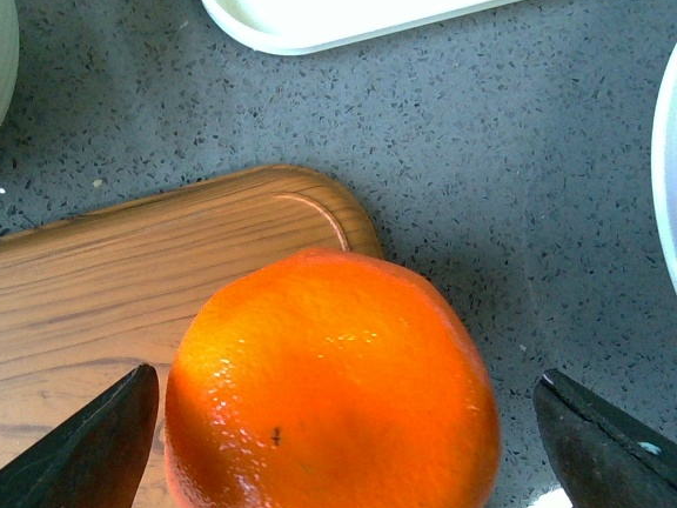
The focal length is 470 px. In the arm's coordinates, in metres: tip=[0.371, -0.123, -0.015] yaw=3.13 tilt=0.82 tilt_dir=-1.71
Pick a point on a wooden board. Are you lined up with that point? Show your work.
Wooden board: pixel (44, 314)
Spot straight below the gripper: (340, 381)
Gap right in the picture ≈ -0.082 m
Gap up in the picture ≈ 0.022 m
Picture right, in the arm's axes = (cos(yaw), sin(yaw)) = (cos(3.13), sin(3.13)) = (-1.000, 0.012)
Picture up, in the arm's axes = (-sin(yaw), cos(yaw)) = (-0.012, -1.000)
Move = gap right × picture right + gap up × picture up = -0.082 × (-1.000, 0.012) + 0.022 × (-0.012, -1.000) = (0.082, -0.023) m
Target = tip + move = (0.371, -0.123) + (0.082, -0.023) = (0.453, -0.146) m
Length of the move = √(0.082² + (-0.023)²) = 0.085 m
Lined up (within 0.02 m)? 0.085 ≥ 0.02, so no
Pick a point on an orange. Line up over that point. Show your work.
Orange: pixel (333, 423)
Spot straight below the gripper: (340, 381)
Gap right in the picture ≈ -0.006 m
Gap up in the picture ≈ -0.008 m
Picture right, in the arm's axes = (cos(yaw), sin(yaw)) = (cos(3.13), sin(3.13)) = (-1.000, 0.012)
Picture up, in the arm's axes = (-sin(yaw), cos(yaw)) = (-0.012, -1.000)
Move = gap right × picture right + gap up × picture up = -0.006 × (-1.000, 0.012) + (-0.008) × (-0.012, -1.000) = (0.006, 0.008) m
Target = tip + move = (0.371, -0.123) + (0.006, 0.008) = (0.377, -0.115) m
Length of the move = √(0.006² + 0.008²) = 0.010 m
Lined up before moving (within 0.02 m)? 0.010 < 0.02, so yes
